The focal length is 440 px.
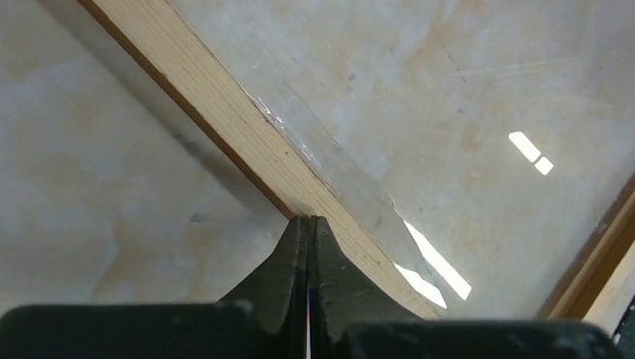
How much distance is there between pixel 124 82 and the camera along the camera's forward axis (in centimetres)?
13.3

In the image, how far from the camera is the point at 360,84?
174 mm

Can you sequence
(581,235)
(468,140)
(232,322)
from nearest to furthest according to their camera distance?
(232,322) → (468,140) → (581,235)

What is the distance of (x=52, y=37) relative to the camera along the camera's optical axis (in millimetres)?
122

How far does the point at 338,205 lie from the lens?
0.521 feet

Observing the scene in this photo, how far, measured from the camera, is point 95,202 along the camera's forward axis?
13.5 cm

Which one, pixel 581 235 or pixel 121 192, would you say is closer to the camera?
pixel 121 192

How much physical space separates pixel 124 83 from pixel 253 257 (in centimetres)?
7.5

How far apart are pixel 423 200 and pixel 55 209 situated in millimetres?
144

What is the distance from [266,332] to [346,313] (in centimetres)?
3.6

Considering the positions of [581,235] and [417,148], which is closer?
[417,148]

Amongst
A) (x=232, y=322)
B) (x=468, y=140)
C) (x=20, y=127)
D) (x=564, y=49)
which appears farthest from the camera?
(x=564, y=49)

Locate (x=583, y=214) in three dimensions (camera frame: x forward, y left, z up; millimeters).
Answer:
(264, -157, -21)

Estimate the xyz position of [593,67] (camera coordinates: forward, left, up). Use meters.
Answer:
(0.245, -0.153, 0.062)

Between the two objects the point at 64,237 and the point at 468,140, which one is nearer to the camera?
the point at 64,237

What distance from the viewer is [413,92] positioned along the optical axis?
0.187 m

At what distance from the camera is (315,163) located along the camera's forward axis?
17.1cm

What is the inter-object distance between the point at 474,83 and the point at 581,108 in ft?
0.281

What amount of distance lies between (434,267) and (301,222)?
95 millimetres

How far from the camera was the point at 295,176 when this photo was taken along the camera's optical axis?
0.150 meters

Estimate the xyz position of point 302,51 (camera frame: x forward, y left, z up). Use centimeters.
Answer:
(15.9, 0.6, 4.6)

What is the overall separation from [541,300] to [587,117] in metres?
0.107

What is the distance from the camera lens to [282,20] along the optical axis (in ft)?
0.504
